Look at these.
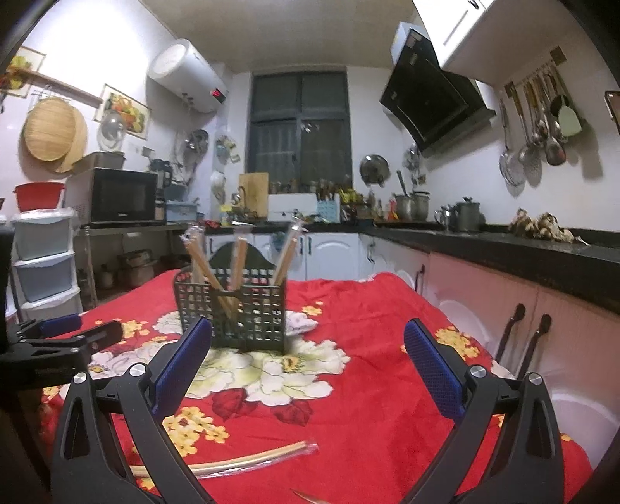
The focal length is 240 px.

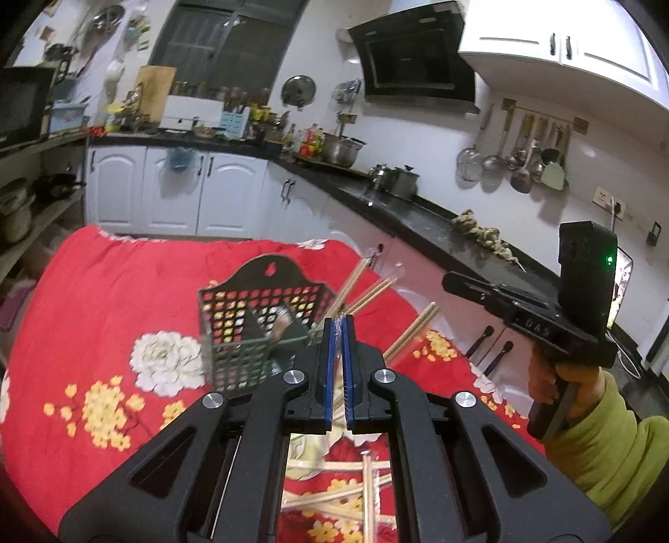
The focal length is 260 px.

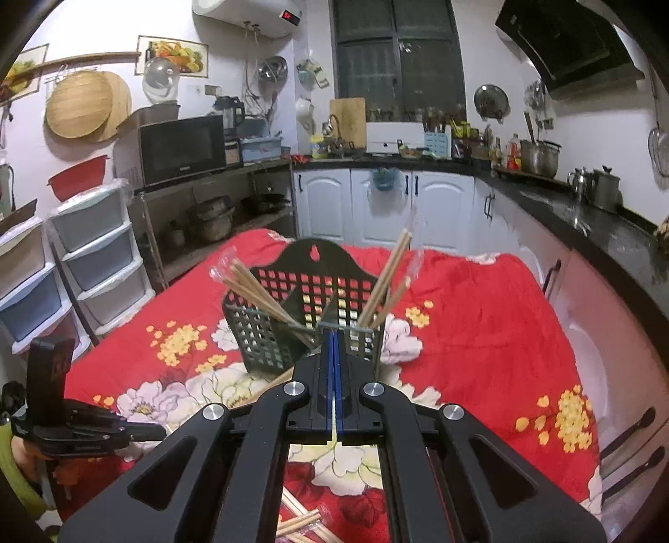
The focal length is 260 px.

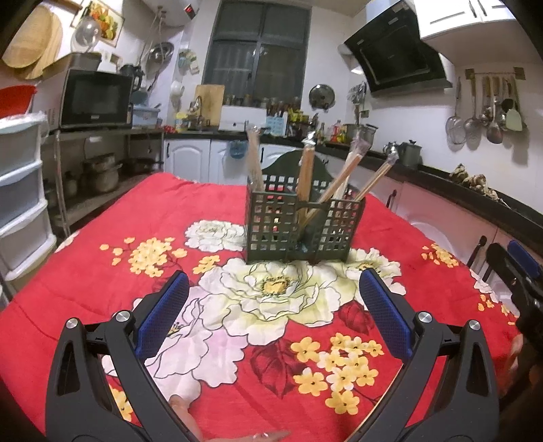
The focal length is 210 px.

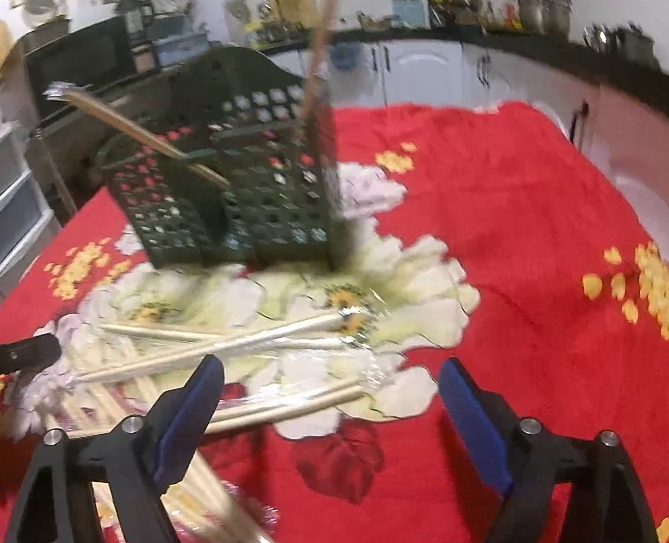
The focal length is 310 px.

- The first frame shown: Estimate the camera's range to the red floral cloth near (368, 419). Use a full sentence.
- The depth of the red floral cloth near (368, 419) is 0.190 m.
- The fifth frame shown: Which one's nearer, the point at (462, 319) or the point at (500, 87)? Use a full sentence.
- Measured from the camera, the closer of the point at (462, 319) and the point at (500, 87) is the point at (462, 319).
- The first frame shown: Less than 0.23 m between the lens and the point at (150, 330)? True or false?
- false
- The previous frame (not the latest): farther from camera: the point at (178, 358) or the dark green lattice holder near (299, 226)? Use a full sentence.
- Comparing the point at (178, 358) with the dark green lattice holder near (299, 226), the object at greater depth is the dark green lattice holder near (299, 226).
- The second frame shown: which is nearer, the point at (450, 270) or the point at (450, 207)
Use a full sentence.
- When the point at (450, 270) and the point at (450, 207) are compared by distance to the camera, the closer is the point at (450, 270).
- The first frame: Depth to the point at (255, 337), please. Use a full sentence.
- The distance between the lens and the point at (255, 337) is 0.337 m.
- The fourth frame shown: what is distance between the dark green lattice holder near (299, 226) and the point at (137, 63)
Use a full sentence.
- The vector from the dark green lattice holder near (299, 226) to the point at (137, 63) has a length of 2.067 m.
